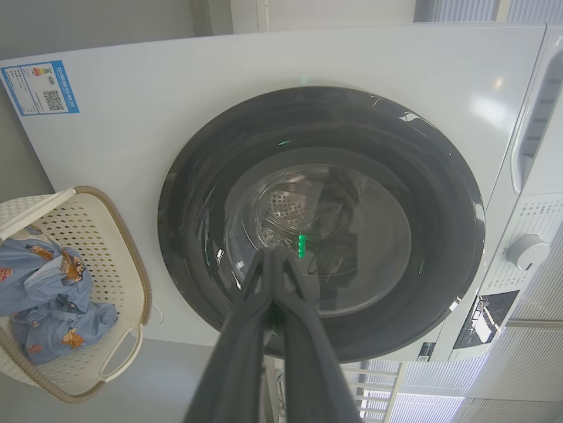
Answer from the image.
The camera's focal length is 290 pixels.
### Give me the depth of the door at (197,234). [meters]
0.421

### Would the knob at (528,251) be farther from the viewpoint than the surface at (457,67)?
Yep.

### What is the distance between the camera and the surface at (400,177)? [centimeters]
36.8

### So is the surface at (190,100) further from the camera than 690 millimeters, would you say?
Nope.

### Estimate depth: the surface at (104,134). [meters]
0.378

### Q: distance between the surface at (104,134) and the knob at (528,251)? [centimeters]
60.4

